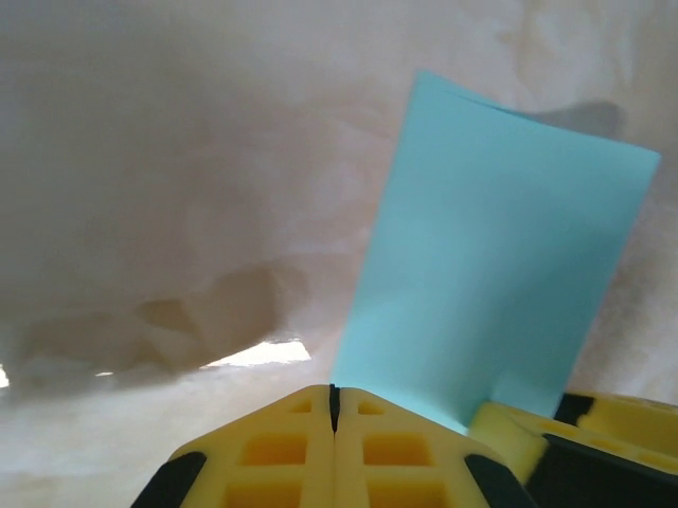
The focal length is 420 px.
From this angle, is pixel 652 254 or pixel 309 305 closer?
pixel 309 305

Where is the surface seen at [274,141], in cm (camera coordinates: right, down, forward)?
(-1.2, -2.5, 9.0)

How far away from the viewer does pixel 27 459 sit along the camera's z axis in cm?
8.8

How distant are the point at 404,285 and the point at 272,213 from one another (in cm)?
4.7

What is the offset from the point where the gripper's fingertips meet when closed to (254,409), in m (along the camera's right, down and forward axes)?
(-0.021, 0.006, 0.018)

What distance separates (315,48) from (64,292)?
0.071m

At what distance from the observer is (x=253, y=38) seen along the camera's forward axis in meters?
0.081

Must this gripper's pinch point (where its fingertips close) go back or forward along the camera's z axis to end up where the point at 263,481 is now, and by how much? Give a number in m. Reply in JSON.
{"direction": "back", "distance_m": 0.036}

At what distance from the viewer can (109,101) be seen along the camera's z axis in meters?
0.074

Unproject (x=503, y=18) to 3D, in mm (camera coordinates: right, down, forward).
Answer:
(44, -62, 106)

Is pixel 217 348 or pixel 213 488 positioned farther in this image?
pixel 217 348

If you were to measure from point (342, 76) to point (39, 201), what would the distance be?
65mm

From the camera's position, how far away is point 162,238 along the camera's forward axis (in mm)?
86

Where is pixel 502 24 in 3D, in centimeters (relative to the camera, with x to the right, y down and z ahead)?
(4.4, -6.0, 10.7)

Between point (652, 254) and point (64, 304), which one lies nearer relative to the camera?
point (64, 304)

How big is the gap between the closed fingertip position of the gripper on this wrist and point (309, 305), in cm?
2.7

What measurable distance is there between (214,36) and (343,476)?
7.9cm

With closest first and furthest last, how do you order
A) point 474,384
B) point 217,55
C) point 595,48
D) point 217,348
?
point 217,55, point 217,348, point 595,48, point 474,384

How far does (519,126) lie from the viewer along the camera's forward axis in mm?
121

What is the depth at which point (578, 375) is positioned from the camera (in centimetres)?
19.1

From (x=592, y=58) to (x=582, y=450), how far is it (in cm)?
11.2

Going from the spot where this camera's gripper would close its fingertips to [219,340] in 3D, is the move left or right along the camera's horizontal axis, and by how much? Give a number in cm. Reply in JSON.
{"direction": "left", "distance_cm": 2.8}

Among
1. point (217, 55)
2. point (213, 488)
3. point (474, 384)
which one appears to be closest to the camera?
point (213, 488)

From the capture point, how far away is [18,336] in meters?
0.079

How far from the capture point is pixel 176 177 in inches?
3.27

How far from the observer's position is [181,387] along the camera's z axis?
0.326 feet

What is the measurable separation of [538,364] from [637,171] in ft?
0.274
